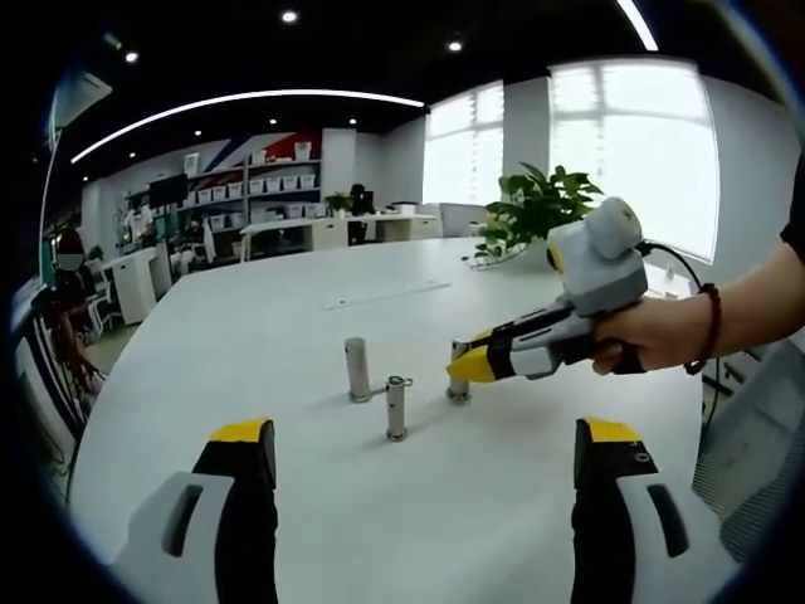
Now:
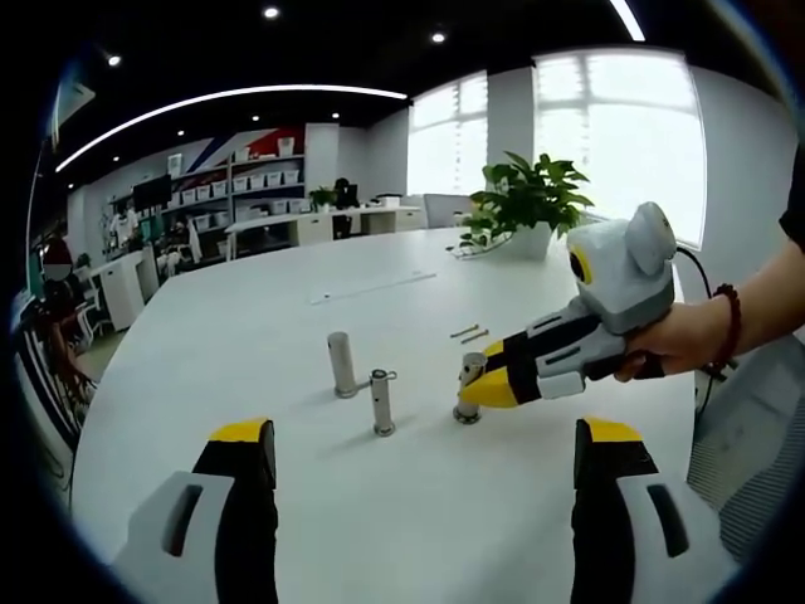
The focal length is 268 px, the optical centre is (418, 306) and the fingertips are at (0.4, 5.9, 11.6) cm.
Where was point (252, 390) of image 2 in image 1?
[262, 392]
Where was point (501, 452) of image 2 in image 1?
[508, 456]
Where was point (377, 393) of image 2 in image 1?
[393, 399]
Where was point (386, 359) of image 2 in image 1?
[400, 365]
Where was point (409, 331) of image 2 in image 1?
[423, 339]
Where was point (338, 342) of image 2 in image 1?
[356, 348]
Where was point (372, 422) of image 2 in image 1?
[386, 427]
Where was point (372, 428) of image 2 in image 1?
[385, 433]
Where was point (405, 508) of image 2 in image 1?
[414, 511]
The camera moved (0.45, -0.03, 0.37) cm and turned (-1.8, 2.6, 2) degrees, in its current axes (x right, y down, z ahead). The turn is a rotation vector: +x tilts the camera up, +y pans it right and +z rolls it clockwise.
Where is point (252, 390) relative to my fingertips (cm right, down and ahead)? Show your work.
In image 1: (262, 392)
Lens distortion: too large to triangulate
Estimated depth ≈ 24.3 cm
Right of the camera ≈ -18.4 cm
Down from the camera ≈ 9.3 cm
Offset = (right, down, depth) - fingertips = (-18.4, 9.3, 24.3) - (0.4, 5.9, 11.6) = (-18.8, 3.4, 12.7) cm
Between the fingers? no
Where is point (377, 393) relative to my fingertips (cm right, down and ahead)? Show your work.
In image 1: (393, 399)
Lens distortion: small
Corrected for the turn = (393, 399) rotated by (1.8, -2.6, -2) degrees = (384, 391)
Disparity in x = 384 - 377 = 7 px, too small to triangulate
Estimated depth ≈ 18.9 cm
Right of the camera ≈ -3.0 cm
Down from the camera ≈ 6.4 cm
Offset = (right, down, depth) - fingertips = (-3.0, 6.4, 18.9) - (0.4, 5.9, 11.6) = (-3.4, 0.5, 7.3) cm
Between the fingers? no
